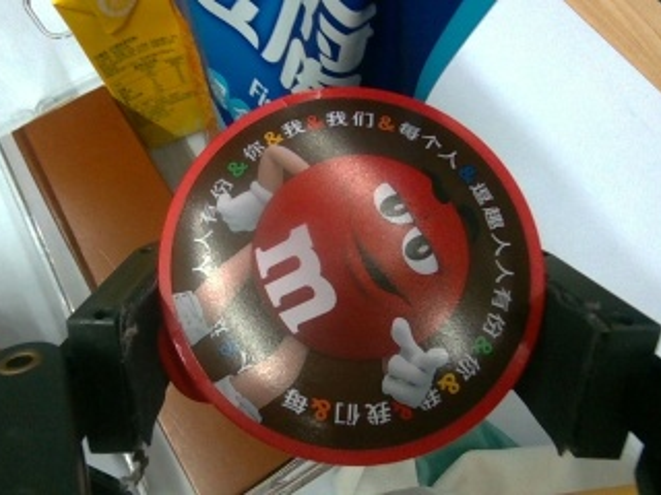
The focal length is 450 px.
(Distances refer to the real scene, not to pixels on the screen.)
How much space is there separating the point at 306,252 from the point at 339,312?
0.012 meters

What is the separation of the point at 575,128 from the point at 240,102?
0.224 m

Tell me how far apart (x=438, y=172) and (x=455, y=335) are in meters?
0.029

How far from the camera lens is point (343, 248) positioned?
0.257 ft

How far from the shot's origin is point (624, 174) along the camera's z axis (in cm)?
27.4

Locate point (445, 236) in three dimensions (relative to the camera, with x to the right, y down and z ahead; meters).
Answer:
(0.020, -0.002, 0.080)

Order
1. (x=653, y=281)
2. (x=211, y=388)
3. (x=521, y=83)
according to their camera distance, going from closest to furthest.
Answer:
(x=211, y=388) < (x=653, y=281) < (x=521, y=83)

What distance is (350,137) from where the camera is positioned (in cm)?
8.2

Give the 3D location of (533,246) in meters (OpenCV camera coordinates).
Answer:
(0.035, 0.000, 0.081)

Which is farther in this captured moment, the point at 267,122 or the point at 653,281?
the point at 653,281

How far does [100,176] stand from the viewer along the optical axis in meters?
0.188

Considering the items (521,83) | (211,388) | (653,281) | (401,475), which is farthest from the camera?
(521,83)

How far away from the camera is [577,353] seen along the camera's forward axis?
0.238 feet

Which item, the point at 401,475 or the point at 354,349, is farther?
the point at 401,475

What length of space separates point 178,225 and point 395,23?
6.1 cm

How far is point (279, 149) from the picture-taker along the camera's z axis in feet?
0.263

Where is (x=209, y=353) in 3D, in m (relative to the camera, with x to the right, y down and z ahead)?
(-0.020, 0.018, 0.073)

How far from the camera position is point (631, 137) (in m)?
0.282

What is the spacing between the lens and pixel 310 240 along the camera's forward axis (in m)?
0.078

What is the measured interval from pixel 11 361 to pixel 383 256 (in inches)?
2.36

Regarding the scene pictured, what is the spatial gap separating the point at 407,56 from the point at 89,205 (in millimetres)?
152

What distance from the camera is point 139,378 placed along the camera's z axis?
2.78 inches

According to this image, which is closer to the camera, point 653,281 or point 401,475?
point 401,475
